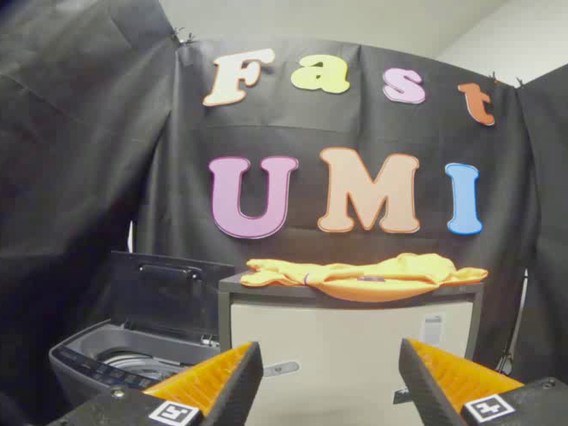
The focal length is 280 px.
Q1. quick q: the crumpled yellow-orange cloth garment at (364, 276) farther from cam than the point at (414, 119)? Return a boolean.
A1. False

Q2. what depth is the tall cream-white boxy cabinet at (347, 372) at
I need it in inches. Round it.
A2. 13 in

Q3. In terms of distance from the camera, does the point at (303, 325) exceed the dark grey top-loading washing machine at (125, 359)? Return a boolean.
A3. False

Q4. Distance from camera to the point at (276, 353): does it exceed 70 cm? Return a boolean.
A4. False

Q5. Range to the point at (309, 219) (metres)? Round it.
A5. 0.86 m

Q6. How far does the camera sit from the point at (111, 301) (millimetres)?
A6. 594 mm

